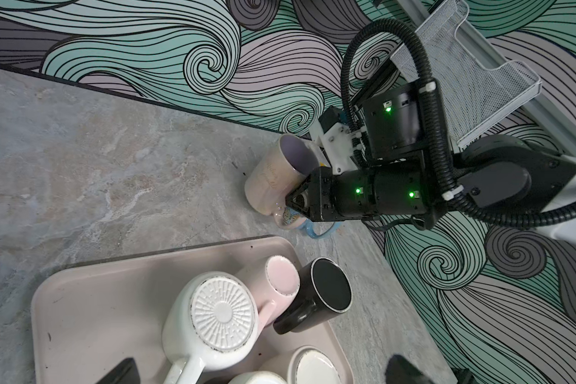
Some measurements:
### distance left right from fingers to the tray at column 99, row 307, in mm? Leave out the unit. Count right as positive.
-178

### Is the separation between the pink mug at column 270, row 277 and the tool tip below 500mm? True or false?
True

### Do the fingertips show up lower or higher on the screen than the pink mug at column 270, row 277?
Lower

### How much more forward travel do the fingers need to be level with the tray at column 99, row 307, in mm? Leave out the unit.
154

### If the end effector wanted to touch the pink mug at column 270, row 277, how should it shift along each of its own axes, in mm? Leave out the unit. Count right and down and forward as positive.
(14, 103, 182)

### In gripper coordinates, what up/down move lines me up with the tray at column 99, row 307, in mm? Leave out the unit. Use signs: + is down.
118

